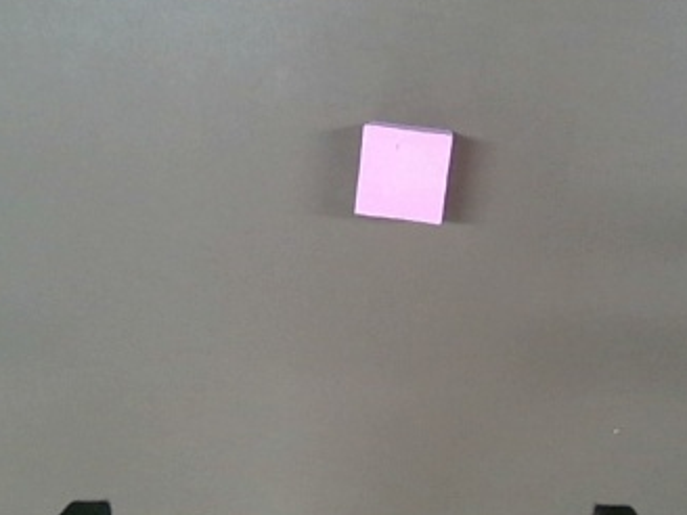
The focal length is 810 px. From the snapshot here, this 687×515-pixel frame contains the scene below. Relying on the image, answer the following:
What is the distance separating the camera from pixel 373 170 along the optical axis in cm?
55.1

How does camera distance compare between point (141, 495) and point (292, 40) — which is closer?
point (292, 40)

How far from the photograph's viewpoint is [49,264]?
65.7 cm

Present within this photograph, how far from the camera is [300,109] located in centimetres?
60.9

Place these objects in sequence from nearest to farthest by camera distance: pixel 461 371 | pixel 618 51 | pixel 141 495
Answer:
pixel 618 51 < pixel 461 371 < pixel 141 495

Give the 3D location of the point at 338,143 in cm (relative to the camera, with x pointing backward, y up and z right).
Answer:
(-61.0, 8.6, -0.3)

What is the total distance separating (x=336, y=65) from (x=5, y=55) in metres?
0.25

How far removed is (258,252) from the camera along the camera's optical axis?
634mm

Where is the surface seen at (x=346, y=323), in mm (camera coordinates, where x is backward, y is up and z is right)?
(-637, -51, 3)

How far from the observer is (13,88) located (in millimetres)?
632

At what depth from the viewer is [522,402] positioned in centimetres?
63.2

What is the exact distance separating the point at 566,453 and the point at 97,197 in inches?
16.49

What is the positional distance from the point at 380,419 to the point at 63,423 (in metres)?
0.26

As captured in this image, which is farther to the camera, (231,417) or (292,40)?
(231,417)

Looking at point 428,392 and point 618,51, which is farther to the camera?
point 428,392

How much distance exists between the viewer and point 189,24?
60.6 cm

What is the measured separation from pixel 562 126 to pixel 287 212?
21.6 centimetres

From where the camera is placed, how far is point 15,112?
63.6 cm

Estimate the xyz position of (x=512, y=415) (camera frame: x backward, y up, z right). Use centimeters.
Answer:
(-63.6, -12.5, 13.4)

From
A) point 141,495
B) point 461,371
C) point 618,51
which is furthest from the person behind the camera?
point 141,495

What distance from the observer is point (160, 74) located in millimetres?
616

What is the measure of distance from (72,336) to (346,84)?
0.977 feet

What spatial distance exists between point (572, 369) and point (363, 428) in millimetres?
172
